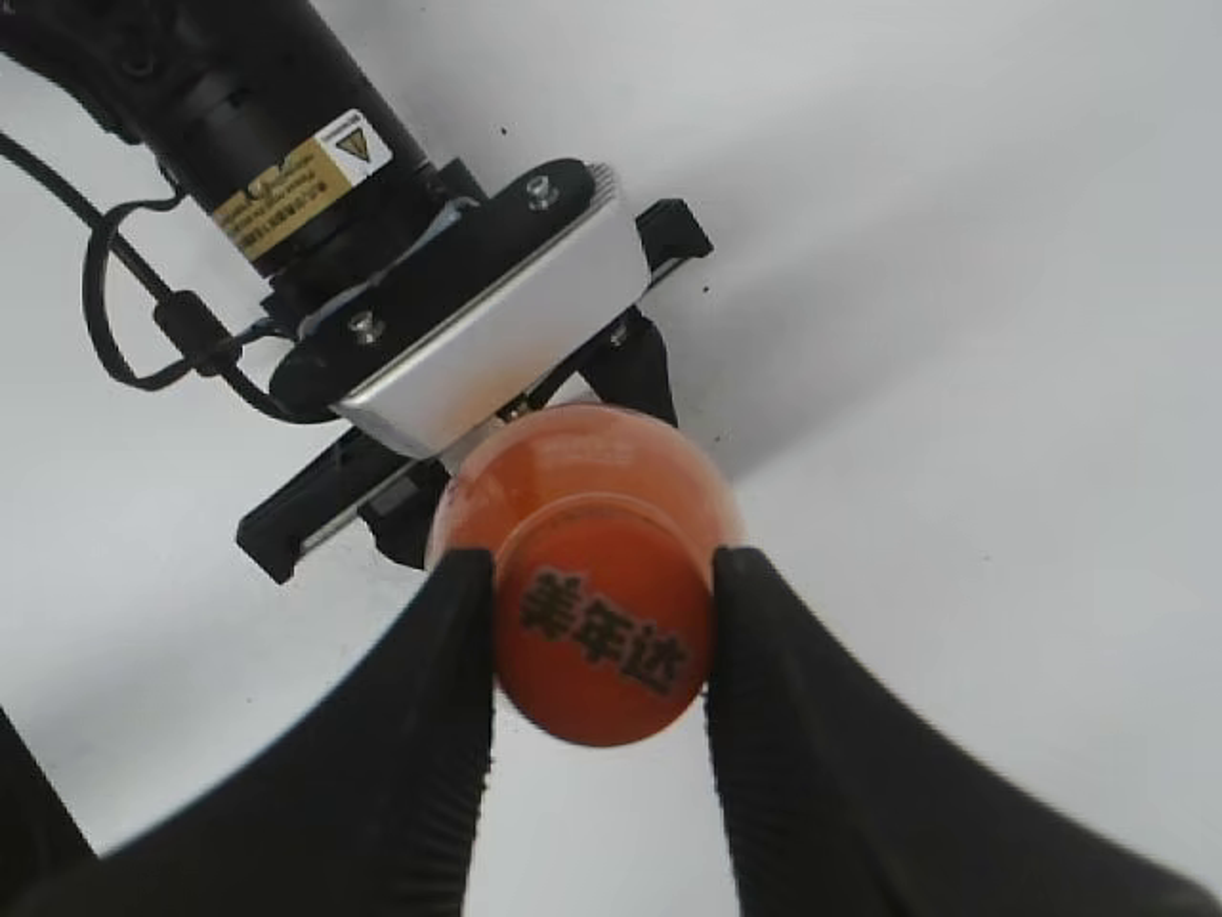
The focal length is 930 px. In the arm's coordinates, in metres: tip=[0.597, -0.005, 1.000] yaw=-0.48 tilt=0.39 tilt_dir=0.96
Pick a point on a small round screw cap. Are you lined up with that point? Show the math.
Small round screw cap: pixel (602, 646)
Going straight down, the gripper lands at: (606, 621)
Offset right in the picture: about -0.002 m
Offset up in the picture: about -0.001 m
Picture right, in the arm's axes = (cos(yaw), sin(yaw)) = (cos(-0.48), sin(-0.48)) = (0.887, -0.462)
Picture up, in the arm's axes = (-sin(yaw), cos(yaw)) = (0.462, 0.887)
Move = offset right * picture right + offset up * picture up = -0.002 * (0.887, -0.462) + (-0.001) * (0.462, 0.887) = (-0.002, 0.000) m
New position = tip + move = (0.597, -0.005) + (-0.002, 0.000) = (0.595, -0.005) m
Distance to move = sqrt((-0.002)^2 + 0.000^2) = 0.002 m
Lined up (within 0.02 m)? 0.002 < 0.02, so yes
